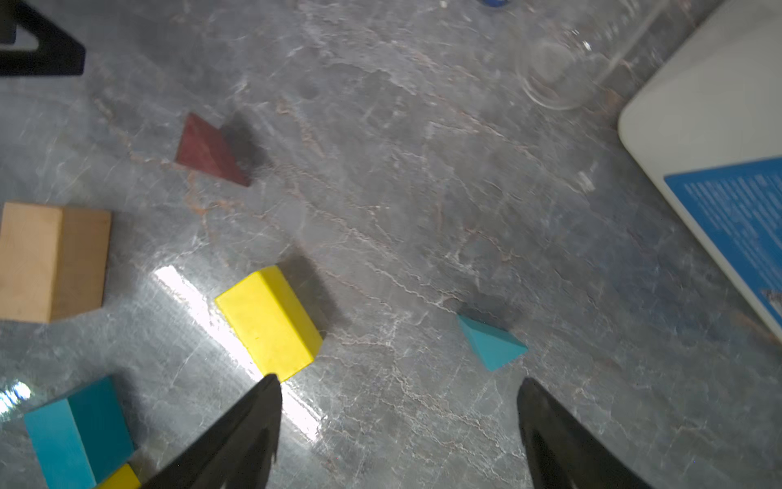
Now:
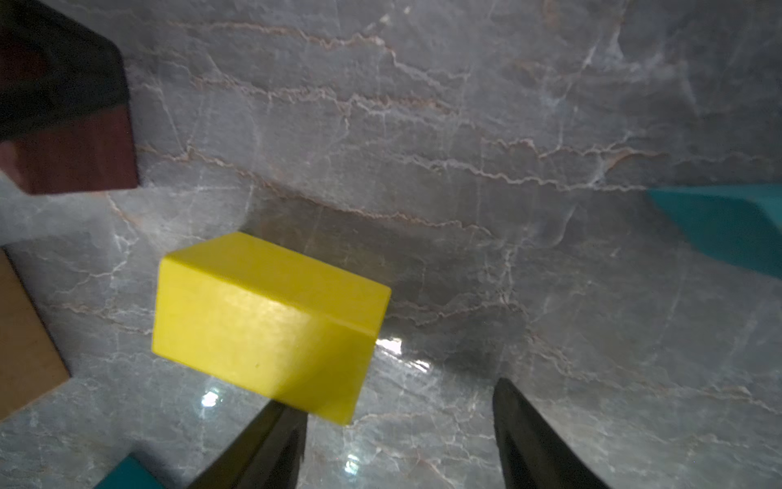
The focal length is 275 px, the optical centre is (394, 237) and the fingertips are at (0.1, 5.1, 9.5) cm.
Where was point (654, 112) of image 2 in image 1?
[465, 285]
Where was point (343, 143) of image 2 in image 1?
[341, 244]
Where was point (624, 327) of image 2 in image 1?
[436, 374]
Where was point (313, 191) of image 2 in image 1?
[318, 259]
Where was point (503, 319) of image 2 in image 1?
[384, 353]
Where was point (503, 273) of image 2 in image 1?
[391, 330]
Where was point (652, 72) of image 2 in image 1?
[467, 270]
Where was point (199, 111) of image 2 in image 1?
[279, 201]
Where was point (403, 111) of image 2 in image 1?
[372, 243]
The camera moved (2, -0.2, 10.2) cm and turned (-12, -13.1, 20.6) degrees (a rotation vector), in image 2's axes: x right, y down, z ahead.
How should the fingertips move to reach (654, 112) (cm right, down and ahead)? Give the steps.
In image 1: (465, 285)
Lens distortion: small
Without the rotation = (465, 285) rotated by (12, 13.1, -20.6) degrees = (539, 187)
Disparity in x = 539 − 654 = -115 px
Pixels from centre = 539 − 394 = 145 px
Depth = (focal length × move right − pixels from centre × move ahead) ÷ disparity = (275 × 2 − 145 × 10.2) ÷ (-115) = (550 − 1479) ÷ (-115) = -929 ÷ (-115) = 8.1 cm
Right of the camera ≈ 7.6 cm
Down from the camera ≈ -3.4 cm
From the fingertips = (right, down, depth) − fingertips = (7.6, -3.4, 8.1) − (0.1, 5.1, 9.5) = (7.5, -8.5, -1.4) cm
Between the fingers? no
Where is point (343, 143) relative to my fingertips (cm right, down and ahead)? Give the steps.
In image 1: (341, 244)
Lens distortion: small
Without the rotation = (341, 244) rotated by (12, 13.1, -20.6) degrees = (399, 194)
Disparity in x = 399 − 343 = 56 px
Pixels from centre = 399 − 394 = 5 px
Depth = (focal length × move right − pixels from centre × move ahead) ÷ disparity = (275 × 2 − 5 × 10.2) ÷ 56 = (550 − 51) ÷ 56 = 499 ÷ 56 = 8.9 cm
Right of the camera ≈ -1.7 cm
Down from the camera ≈ -2.8 cm
From the fingertips = (right, down, depth) − fingertips = (-1.7, -2.8, 8.9) − (0.1, 5.1, 9.5) = (-1.8, -7.9, -0.6) cm
Between the fingers? no
